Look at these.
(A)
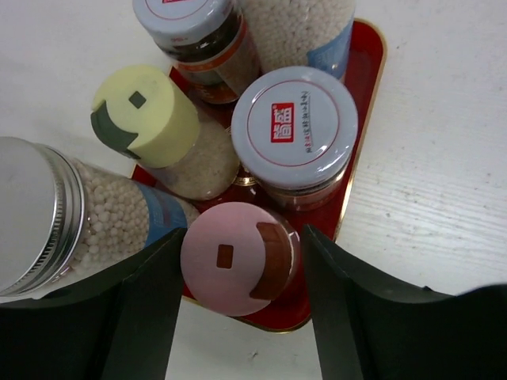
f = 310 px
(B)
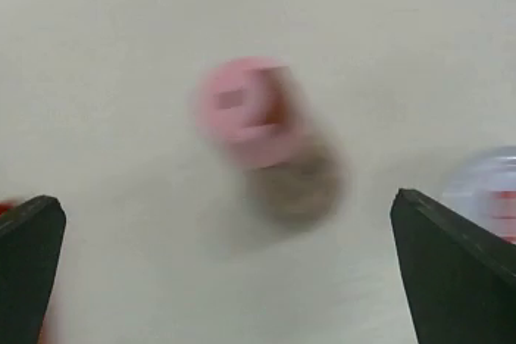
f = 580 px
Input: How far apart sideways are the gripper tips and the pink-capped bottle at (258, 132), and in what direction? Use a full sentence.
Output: Seen from the wrist camera, the pink-capped bottle at (258, 132) is offset from the fingertips by 0.5 inches to the right.
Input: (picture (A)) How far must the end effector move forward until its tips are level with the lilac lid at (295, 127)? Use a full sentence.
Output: The gripper's remaining advance to be level with the lilac lid at (295, 127) is 1.5 inches.
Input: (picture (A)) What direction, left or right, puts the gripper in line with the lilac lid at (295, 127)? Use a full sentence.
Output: To reach the lilac lid at (295, 127), the hand has to go right.
